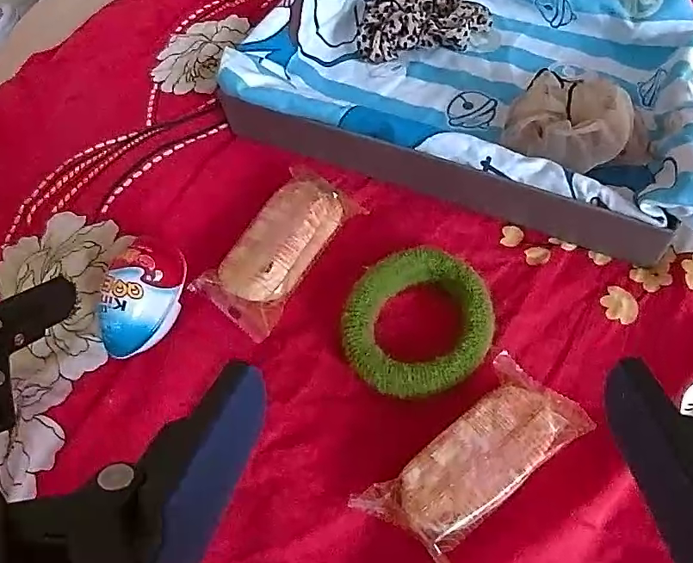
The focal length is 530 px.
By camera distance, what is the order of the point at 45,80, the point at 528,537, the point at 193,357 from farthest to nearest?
the point at 45,80 → the point at 193,357 → the point at 528,537

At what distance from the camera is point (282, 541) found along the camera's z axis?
21.7 centimetres

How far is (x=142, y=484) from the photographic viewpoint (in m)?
0.084

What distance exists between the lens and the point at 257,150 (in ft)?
1.159

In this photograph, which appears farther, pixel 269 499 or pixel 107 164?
pixel 107 164

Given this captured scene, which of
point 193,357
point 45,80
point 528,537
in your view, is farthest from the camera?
point 45,80

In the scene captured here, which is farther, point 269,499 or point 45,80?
point 45,80

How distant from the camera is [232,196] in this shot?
334 mm

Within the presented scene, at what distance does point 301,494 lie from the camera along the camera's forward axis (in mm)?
229

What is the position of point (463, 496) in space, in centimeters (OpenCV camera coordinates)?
(4.4, 8.7, 19.8)

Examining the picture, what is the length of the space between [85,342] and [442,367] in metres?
0.208

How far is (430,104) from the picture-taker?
14.59 inches

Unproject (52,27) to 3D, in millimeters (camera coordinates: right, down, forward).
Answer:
(-386, -299, 547)

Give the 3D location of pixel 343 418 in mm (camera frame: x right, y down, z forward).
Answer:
(-2, 65, 249)

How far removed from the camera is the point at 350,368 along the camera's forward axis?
0.262 m

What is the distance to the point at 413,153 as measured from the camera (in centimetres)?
28.0

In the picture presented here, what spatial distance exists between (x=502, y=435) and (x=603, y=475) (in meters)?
0.053

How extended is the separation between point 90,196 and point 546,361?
1.052 feet

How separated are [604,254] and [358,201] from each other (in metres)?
0.143

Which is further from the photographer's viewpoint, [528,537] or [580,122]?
[580,122]

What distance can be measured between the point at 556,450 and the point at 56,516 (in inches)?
7.74

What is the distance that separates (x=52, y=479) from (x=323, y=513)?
0.516 feet

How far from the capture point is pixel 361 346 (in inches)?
10.13
